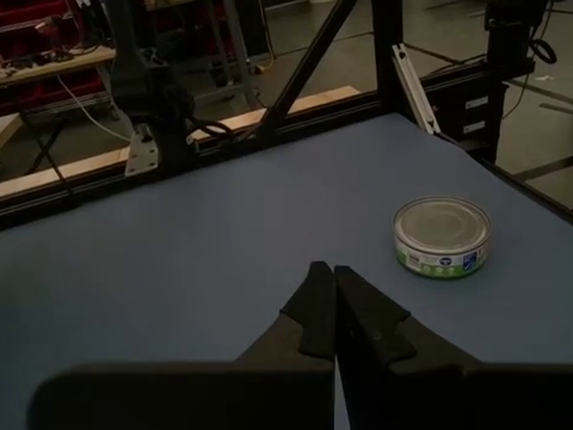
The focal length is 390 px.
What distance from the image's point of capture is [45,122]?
3516 mm

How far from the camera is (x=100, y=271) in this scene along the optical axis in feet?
1.47

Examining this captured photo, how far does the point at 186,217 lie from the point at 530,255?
15.25 inches

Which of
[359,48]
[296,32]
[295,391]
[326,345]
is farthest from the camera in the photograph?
[296,32]

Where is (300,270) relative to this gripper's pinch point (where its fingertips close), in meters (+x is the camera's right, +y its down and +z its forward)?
(-0.001, 0.035, 0.274)

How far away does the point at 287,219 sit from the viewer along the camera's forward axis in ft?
1.50

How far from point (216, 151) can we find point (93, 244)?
22.4 cm

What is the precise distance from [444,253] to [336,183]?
208 mm

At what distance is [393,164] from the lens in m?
0.51

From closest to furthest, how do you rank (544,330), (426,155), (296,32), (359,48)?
(544,330), (426,155), (359,48), (296,32)

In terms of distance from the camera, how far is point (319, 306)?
78mm

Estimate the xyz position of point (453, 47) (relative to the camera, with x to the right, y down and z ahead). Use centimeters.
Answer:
(152.9, -153.9, 347.1)

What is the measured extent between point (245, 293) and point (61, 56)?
260.1cm

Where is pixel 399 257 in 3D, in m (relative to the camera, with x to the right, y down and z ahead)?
(0.105, 0.040, 0.355)

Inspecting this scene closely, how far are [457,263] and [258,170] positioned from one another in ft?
1.08

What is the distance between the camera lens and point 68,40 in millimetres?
2683

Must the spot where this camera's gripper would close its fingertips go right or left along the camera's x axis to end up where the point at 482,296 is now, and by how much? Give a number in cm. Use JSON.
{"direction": "right", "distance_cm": 14.8}

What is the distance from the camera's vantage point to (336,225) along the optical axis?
1.411ft

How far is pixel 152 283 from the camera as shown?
1.350ft

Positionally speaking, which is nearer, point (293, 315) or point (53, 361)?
point (293, 315)

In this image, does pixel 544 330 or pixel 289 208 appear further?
pixel 289 208

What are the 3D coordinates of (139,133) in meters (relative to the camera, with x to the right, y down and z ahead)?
(-0.263, -0.146, 0.704)

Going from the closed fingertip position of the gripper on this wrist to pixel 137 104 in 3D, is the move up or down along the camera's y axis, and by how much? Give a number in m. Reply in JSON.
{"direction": "up", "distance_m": 0.171}

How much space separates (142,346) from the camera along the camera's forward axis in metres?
0.34

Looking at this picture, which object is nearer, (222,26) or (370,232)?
(370,232)

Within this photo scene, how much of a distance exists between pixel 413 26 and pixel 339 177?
4.54 metres

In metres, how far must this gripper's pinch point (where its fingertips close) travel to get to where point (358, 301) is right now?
0.03
